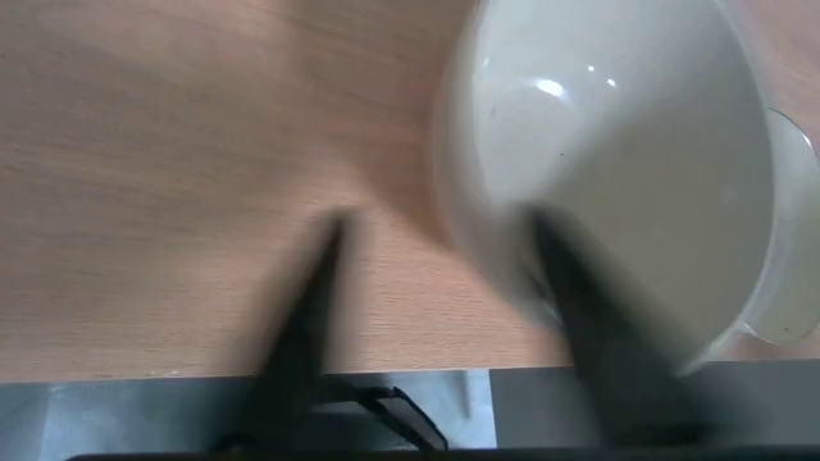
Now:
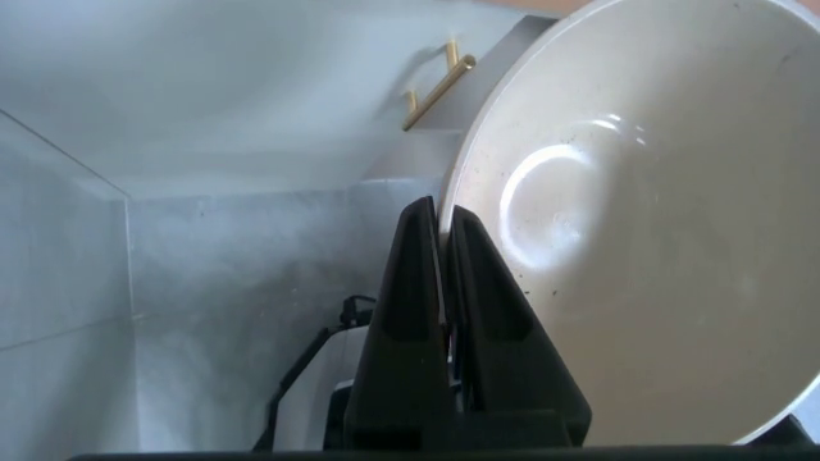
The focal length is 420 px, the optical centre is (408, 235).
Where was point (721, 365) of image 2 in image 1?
out of view
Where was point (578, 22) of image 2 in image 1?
moved
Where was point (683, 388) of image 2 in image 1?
out of view
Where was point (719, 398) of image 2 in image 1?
out of view
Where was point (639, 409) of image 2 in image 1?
out of view
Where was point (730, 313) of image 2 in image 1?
out of view
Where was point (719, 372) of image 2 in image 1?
out of view
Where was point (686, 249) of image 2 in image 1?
out of view
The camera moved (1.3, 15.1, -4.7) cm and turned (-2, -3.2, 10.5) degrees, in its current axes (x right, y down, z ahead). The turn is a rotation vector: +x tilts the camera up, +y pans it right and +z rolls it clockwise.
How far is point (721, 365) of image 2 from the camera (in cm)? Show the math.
Match in image 1: out of view, so can't triangulate
Depth by eye ≈ 15.0 cm
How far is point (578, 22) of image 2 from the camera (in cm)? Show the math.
Match in image 1: it moved, so can't triangulate
Depth by eye ≈ 11.4 cm
